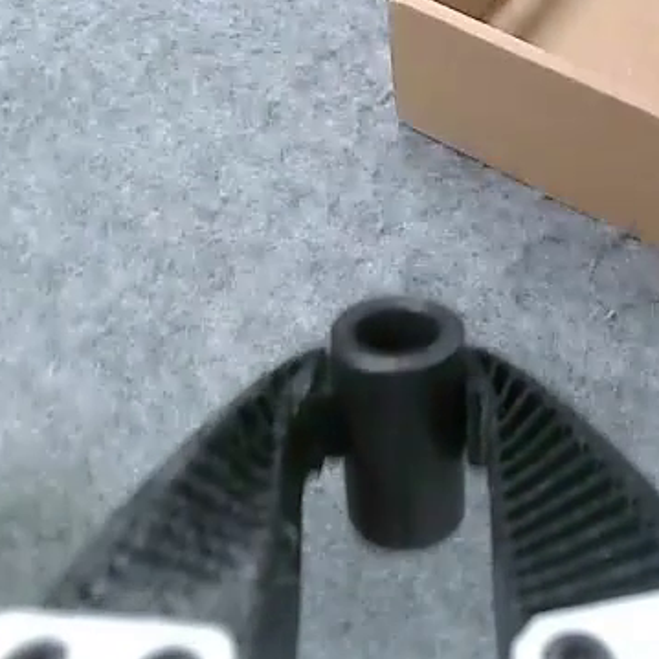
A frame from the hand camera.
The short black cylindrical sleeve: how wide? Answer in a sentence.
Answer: I'd put it at 1.9 cm.
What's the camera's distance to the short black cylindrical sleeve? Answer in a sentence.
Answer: The depth is 12.1 cm.
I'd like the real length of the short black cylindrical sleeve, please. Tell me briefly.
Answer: Roughly 3.9 cm.
